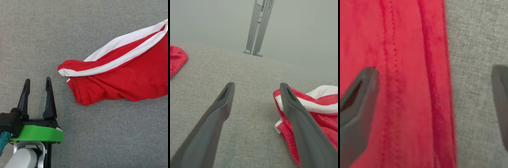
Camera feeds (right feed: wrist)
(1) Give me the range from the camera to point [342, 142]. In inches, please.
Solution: 2.8 in.
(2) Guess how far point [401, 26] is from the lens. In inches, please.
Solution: 4.8 in.
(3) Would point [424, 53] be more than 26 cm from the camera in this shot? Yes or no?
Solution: No.
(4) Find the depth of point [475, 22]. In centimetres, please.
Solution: 12.3 cm.
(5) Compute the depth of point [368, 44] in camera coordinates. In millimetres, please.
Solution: 122 mm.
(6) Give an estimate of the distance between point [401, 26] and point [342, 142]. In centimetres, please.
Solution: 6.3 cm.
